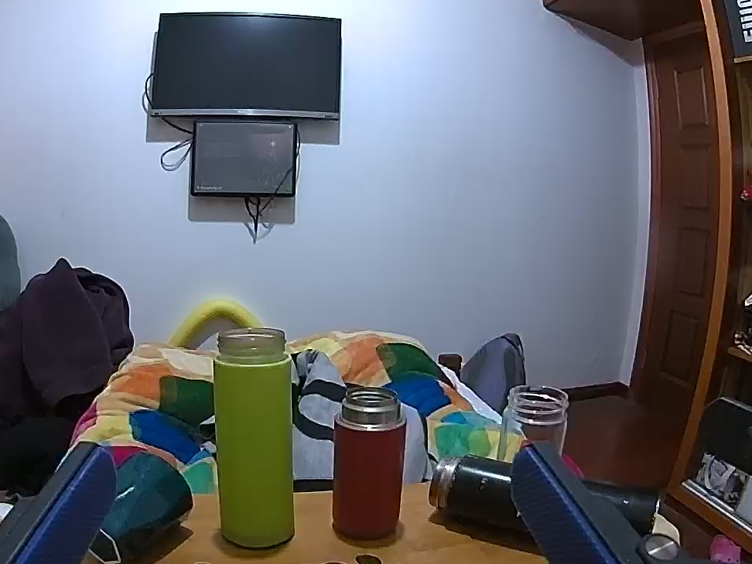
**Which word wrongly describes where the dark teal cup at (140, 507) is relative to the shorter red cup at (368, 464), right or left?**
right

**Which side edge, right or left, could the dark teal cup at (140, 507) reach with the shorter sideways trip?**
left

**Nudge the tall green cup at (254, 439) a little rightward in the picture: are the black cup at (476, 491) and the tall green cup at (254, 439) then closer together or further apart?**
closer together

